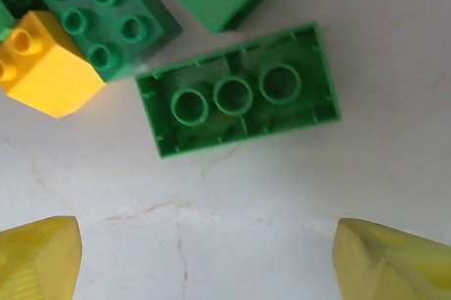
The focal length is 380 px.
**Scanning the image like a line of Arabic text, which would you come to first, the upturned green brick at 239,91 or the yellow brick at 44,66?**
The upturned green brick.

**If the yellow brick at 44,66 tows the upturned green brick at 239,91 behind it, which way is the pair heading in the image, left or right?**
Left.

